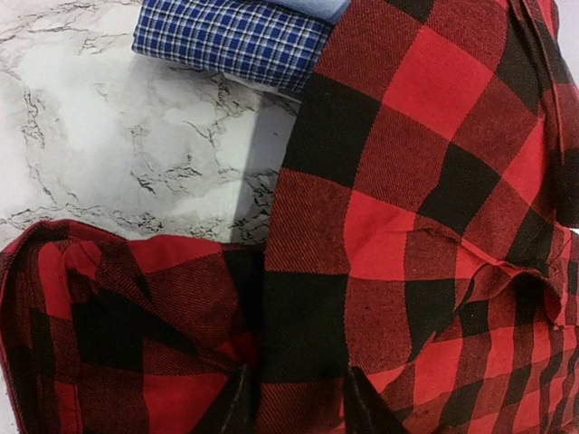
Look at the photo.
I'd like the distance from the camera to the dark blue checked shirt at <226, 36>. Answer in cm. 10.7 cm
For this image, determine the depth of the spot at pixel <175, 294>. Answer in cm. 10.7 cm
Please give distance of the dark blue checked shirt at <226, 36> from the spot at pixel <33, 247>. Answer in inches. 4.8 in
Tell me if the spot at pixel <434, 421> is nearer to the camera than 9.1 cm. no
